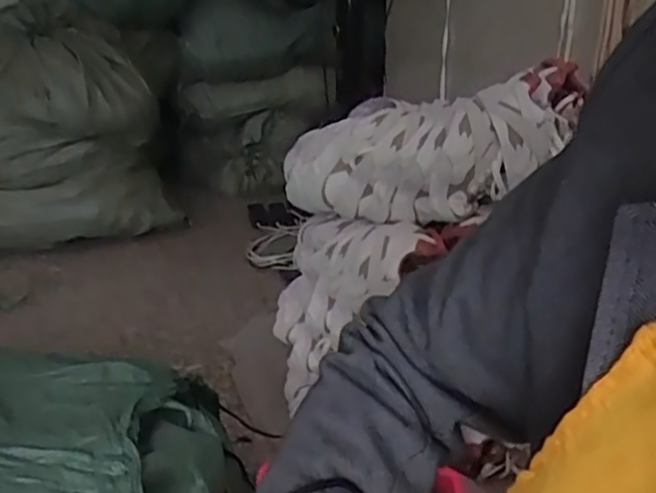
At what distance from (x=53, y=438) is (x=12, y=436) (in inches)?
1.67

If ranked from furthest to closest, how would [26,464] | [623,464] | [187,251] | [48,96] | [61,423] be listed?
[187,251] > [48,96] > [61,423] > [26,464] > [623,464]

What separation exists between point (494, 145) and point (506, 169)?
34 millimetres

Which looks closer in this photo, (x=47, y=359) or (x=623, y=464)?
(x=623, y=464)

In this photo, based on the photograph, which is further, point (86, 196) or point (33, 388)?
point (86, 196)

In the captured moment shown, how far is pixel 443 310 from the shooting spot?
33.9 cm

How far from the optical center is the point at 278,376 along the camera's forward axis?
1139mm

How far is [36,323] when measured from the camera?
124.0 centimetres

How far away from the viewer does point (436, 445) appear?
0.35m

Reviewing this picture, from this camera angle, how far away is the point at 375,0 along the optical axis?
1.10 metres

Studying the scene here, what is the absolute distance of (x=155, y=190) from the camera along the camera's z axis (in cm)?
125.7

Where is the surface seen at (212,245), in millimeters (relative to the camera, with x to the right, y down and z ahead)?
(-237, -3, 1332)

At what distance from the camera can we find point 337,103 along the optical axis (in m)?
1.13

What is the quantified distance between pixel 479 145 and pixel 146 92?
50.2 centimetres

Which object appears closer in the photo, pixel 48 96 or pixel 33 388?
pixel 33 388

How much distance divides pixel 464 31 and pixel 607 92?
3.209ft

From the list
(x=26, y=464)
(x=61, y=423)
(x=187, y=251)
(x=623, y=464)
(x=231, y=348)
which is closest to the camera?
(x=623, y=464)

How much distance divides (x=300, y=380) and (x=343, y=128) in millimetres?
413

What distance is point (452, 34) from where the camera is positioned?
114.9cm

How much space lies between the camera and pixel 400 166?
0.79 metres

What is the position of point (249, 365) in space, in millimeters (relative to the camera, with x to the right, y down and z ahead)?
(-136, 206, 1130)

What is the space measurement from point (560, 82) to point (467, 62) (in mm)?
448

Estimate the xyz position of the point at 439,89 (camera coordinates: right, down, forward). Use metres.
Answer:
(0.203, -0.285, 1.183)
